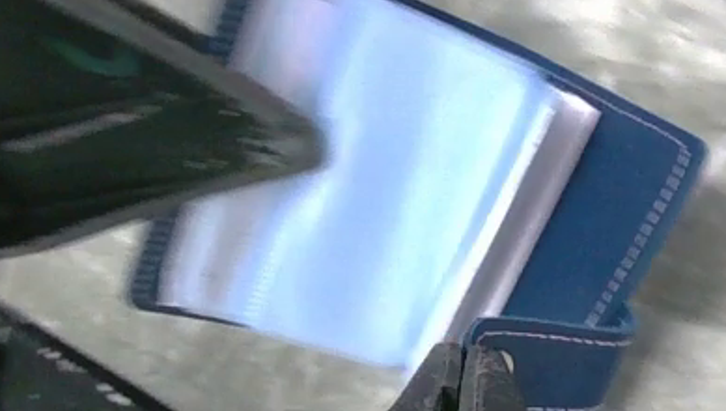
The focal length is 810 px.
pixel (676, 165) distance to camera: 17.7 centimeters.
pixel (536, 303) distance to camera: 19.2 centimeters.
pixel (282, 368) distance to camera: 28.7 centimeters.
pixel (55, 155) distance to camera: 19.4 centimeters.
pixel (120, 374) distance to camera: 33.4 centimeters.
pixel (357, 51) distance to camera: 19.2 centimeters.
